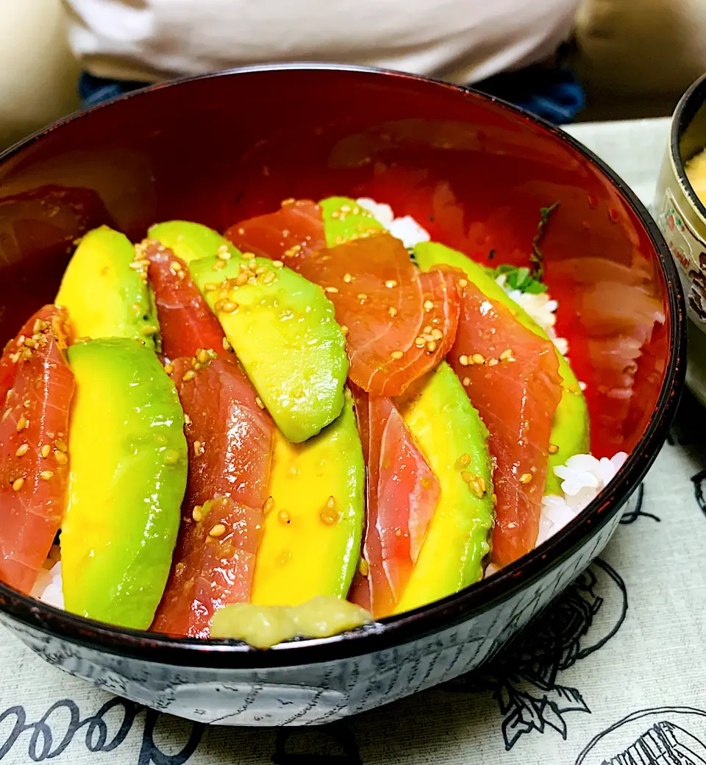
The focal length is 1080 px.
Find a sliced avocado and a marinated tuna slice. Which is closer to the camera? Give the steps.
Sliced avocado: at (122, 482), depth ~ 25.2 cm
Marinated tuna slice: at (510, 410), depth ~ 27.8 cm
Compare the depths: 25.2 < 27.8
Closer: sliced avocado
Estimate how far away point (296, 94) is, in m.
0.336
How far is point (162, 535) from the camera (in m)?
0.246
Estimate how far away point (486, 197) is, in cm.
33.8
